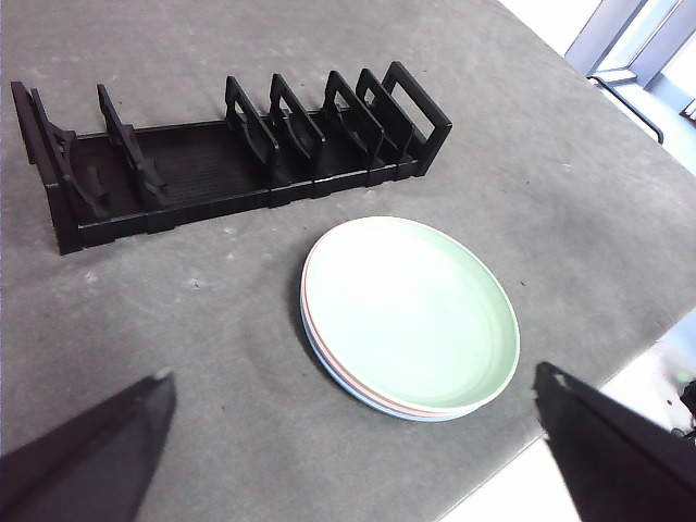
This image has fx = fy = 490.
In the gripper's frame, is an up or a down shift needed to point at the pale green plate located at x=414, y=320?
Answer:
down
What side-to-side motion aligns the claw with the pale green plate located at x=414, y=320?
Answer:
right 5.5 cm
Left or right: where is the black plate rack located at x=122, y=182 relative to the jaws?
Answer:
left
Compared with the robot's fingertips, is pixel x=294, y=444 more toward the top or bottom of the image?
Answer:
bottom
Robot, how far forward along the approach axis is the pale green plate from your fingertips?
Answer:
about 31.6 cm
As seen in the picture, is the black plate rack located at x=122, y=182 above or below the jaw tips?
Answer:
above
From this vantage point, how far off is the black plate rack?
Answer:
about 45.3 cm
